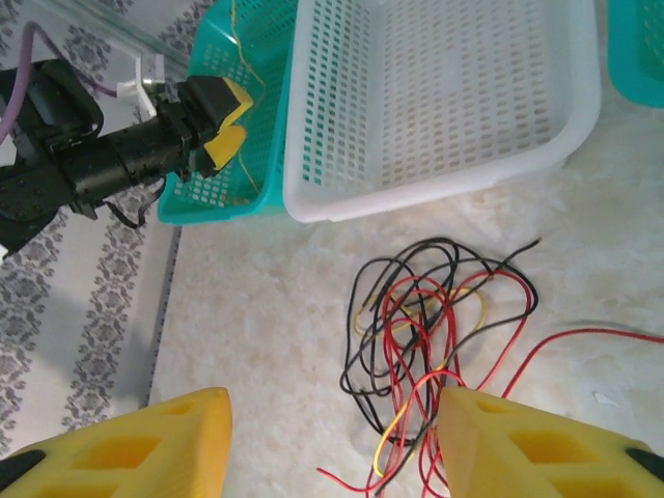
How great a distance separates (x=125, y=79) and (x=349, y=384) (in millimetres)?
707

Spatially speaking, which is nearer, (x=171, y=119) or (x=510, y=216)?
(x=510, y=216)

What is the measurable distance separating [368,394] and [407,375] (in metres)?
0.069

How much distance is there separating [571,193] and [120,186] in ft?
1.319

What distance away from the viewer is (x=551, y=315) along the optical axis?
315mm

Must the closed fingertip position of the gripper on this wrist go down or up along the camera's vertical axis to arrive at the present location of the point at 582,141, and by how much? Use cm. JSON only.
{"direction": "up", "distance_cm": 10.0}

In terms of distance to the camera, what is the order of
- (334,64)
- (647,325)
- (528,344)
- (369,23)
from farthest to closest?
(369,23) → (334,64) → (528,344) → (647,325)

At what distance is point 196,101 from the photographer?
405 millimetres

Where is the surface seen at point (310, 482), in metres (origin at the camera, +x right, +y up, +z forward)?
(-0.023, -0.246, 0.435)

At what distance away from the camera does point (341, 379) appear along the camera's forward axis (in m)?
0.422

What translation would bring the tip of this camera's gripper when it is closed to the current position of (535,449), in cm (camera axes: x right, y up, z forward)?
(3.6, 0.0, -2.1)

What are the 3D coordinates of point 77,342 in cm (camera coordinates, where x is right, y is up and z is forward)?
(-43.7, -15.3, 69.3)

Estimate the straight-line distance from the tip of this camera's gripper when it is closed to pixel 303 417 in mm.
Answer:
399

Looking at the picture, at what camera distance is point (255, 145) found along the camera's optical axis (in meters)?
0.636

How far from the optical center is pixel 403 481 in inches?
14.41

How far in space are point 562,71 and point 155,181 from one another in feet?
1.288

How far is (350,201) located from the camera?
33.8cm

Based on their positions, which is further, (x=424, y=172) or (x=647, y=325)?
(x=424, y=172)

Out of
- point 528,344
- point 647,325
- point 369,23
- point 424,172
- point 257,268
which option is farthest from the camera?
point 257,268

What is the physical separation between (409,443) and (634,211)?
0.861ft

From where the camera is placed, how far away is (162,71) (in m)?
0.434

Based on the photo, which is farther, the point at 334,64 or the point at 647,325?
the point at 334,64

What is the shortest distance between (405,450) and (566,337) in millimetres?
174

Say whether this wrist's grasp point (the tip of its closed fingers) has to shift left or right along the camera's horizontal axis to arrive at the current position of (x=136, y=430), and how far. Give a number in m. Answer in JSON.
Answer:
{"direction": "left", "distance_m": 0.035}

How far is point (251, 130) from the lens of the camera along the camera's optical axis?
0.656m

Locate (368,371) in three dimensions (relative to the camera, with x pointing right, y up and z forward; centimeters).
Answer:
(3.6, -11.8, 40.8)

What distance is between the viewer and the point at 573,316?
1.001 ft
